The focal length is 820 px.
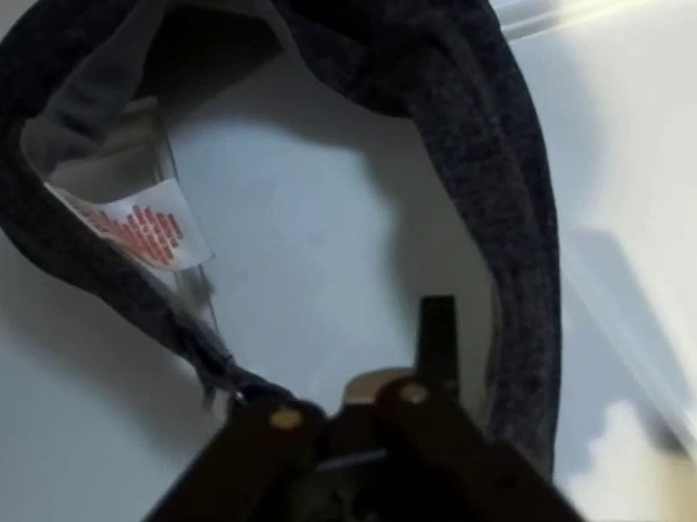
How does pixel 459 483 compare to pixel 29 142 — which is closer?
pixel 459 483

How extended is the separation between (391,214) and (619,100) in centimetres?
9.7

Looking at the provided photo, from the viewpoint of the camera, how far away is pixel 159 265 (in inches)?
8.80

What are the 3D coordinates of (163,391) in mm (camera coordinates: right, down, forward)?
(-52, 37, 241)

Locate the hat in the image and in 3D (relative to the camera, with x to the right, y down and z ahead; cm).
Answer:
(489, 127), at (3.6, -3.4, 20.4)

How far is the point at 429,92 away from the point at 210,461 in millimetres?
131

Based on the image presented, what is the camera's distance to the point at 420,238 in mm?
251

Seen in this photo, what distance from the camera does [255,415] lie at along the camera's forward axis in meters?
0.119

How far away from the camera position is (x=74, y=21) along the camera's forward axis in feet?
0.856

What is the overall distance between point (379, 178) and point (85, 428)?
0.381 ft

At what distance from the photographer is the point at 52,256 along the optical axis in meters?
0.224

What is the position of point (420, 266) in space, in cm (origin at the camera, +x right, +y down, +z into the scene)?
(2.2, 0.2, 24.4)

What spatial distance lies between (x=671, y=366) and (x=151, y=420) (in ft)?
0.475

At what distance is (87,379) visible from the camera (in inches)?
9.83

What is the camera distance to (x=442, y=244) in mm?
248

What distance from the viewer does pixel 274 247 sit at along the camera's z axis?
26.0cm

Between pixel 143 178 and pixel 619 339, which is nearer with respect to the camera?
pixel 619 339

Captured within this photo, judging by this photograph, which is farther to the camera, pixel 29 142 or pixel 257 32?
pixel 257 32
